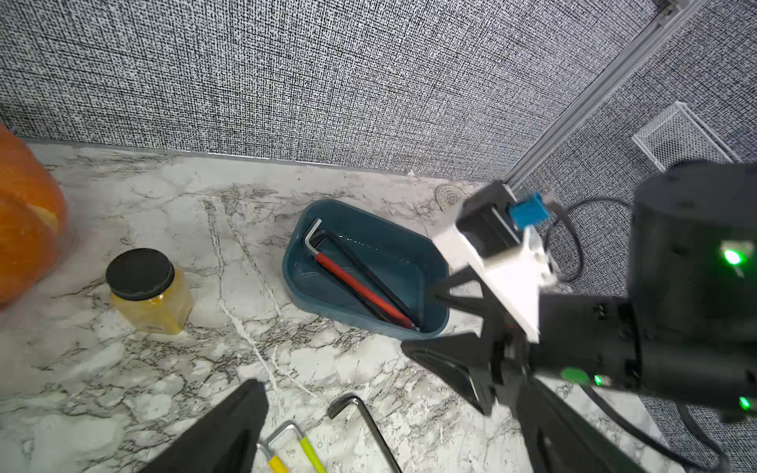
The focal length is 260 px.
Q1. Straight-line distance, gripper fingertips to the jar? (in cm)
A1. 24.2 cm from the fingertips.

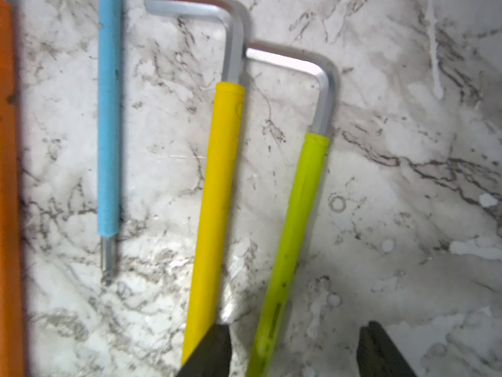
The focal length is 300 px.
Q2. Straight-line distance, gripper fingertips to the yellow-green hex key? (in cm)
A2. 8.9 cm from the fingertips.

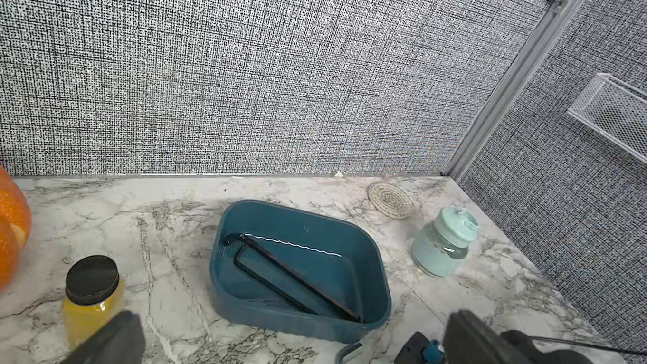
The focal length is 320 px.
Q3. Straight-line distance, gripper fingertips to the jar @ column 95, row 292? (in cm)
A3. 27.0 cm from the fingertips.

